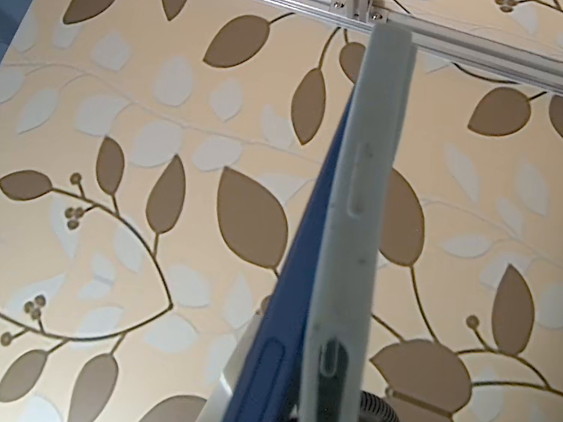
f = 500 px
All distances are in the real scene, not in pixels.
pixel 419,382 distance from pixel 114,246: 46.7 centimetres
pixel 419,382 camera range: 68.3 centimetres
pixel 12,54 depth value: 82.9 centimetres
